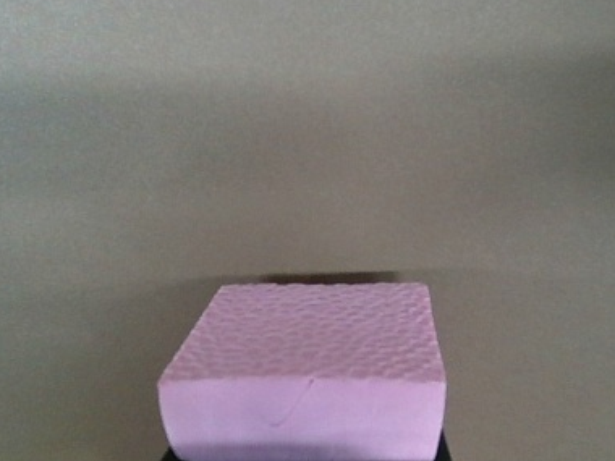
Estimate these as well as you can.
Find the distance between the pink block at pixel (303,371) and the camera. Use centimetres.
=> about 12.8 centimetres
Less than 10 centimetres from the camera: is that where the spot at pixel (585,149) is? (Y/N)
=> N
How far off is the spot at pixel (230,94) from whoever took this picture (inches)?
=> about 7.0 inches
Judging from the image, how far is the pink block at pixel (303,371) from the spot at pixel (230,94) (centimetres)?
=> about 8.6 centimetres
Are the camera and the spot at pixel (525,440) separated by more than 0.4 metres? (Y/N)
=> N
